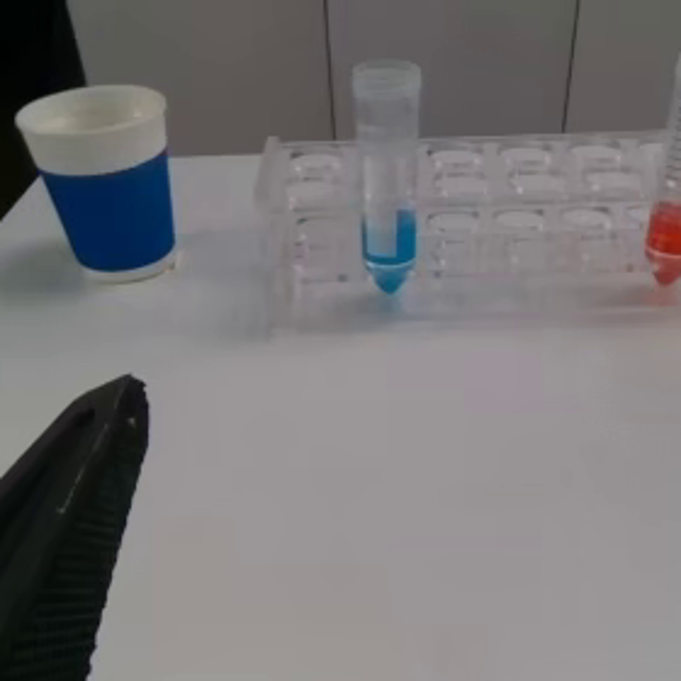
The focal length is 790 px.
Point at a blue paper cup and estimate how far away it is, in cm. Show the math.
Position in the image: (125, 239)
Edge pixels: (88, 89), (102, 280)
Apparent size = √((102 - 88)² + (280 - 89)²) = 192 px
True size ≈ 10.8 cm
Depth = focal length · true size / apparent size = 790 · 10.8 / 192 = 44.4 cm
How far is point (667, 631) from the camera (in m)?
0.268
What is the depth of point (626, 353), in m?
0.391
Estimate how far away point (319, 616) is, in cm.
27.7
